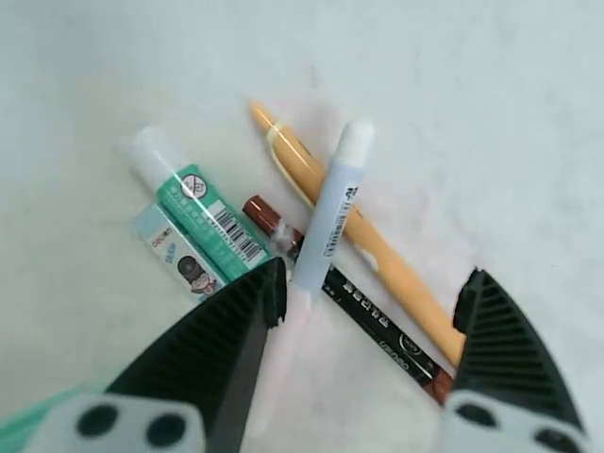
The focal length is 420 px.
1. Estimate the camera's range to the green glue stick seen at (193,202). Reply in plain English.
Its depth is about 18.4 centimetres.
2. For this image, determine the depth of pixel (196,343). Reply in plain English.
Around 10.1 centimetres.
3. Can you measure pixel (22,88) to the pale pen seen at (330,217)? Reply in plain English.
My estimate is 15.5 centimetres.
4. How far is the green glue stick seen at (193,202) from the dark pen seen at (373,322)? Reply in plain English.
9.5 centimetres or so.
5. How far is it from the small light-blue packet seen at (175,256) over to the orange pen seen at (363,241)? Reply in plain English.
approx 8.5 centimetres
6. Say how far pixel (196,343) is from pixel (540,297). Reply in plain English.
My estimate is 14.6 centimetres.
7. Work out how far the small light-blue packet seen at (175,256) is from the camera's viewpoint. Reply in plain English.
Roughly 19.0 centimetres from the viewpoint.
8. I need the actual distance from pixel (328,327) to pixel (138,315), not the on-screen one. Reply in plain English.
They're about 8.9 centimetres apart.
